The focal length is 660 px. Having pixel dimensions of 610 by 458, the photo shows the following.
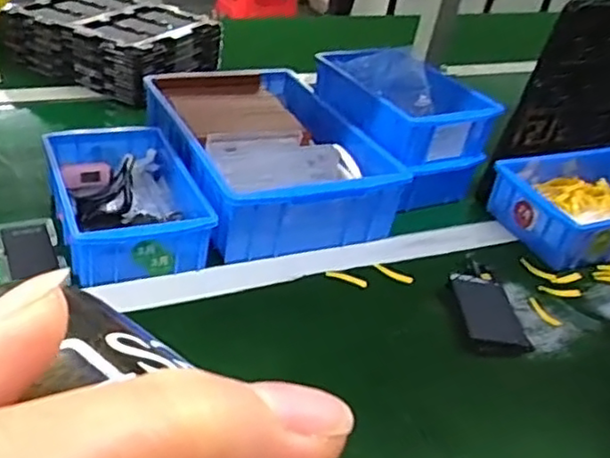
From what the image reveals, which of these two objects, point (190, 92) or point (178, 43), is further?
point (178, 43)

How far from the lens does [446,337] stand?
61.4cm

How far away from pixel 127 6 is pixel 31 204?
0.528 metres

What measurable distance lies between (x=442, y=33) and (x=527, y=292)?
0.613 metres

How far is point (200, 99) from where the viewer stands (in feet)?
2.790

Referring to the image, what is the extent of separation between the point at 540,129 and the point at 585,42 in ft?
0.381

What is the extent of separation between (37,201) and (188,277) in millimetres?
201

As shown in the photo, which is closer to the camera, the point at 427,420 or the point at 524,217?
the point at 427,420

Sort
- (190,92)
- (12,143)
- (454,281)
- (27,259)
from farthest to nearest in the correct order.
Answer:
(190,92)
(12,143)
(454,281)
(27,259)

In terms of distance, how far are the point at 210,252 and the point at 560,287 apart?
0.385 m

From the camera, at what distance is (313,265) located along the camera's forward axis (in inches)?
26.96

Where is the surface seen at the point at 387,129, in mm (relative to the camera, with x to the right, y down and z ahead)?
(89, -110, 759)

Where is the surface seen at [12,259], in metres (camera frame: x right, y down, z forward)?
(-0.275, 0.029, 0.589)

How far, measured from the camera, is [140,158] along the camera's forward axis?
74.5 centimetres

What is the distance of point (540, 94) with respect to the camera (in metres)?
0.821

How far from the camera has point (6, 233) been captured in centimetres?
61.4

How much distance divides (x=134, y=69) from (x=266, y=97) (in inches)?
8.24

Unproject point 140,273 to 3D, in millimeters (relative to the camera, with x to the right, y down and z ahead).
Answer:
(-154, 42, 599)

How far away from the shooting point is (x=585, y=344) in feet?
2.166

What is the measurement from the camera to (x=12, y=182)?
28.09 inches

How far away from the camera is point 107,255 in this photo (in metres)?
0.571

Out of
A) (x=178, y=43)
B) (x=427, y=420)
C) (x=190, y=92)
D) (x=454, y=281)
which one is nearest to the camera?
(x=427, y=420)
